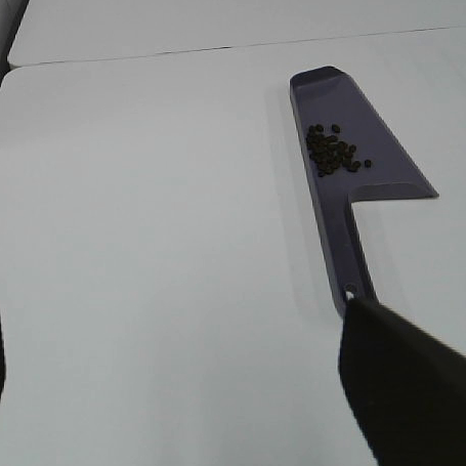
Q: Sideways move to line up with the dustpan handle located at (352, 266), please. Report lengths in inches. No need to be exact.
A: I'd say 6in to the right.
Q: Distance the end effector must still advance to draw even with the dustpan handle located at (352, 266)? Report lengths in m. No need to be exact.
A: Something like 0.27m.
